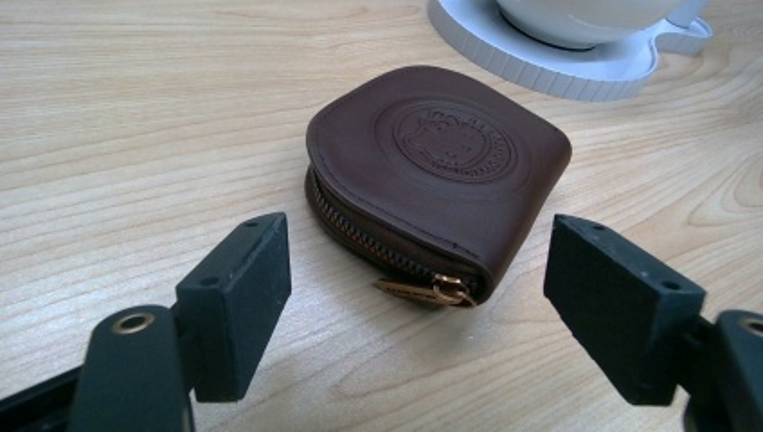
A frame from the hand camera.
The brown zip pouch at x=438, y=162 has a width of 8.4 centimetres.
